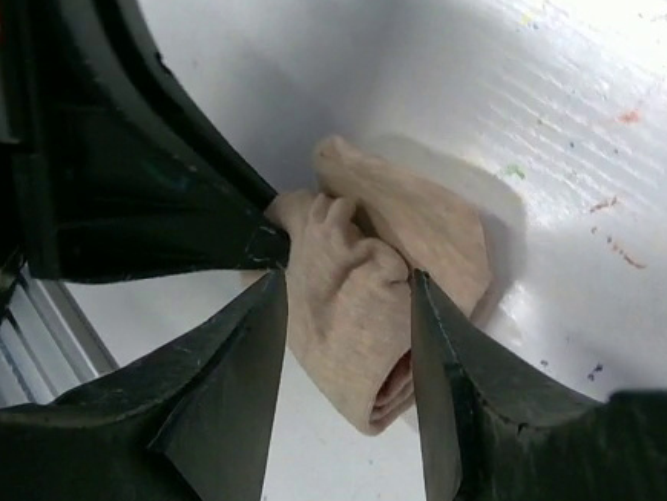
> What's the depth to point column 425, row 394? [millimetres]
105 mm
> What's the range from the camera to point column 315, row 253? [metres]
0.210 m
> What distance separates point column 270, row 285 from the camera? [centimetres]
13.5 cm
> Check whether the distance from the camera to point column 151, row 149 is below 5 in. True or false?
false
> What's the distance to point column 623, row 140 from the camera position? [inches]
6.9 in
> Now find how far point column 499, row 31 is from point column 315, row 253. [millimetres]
98 mm
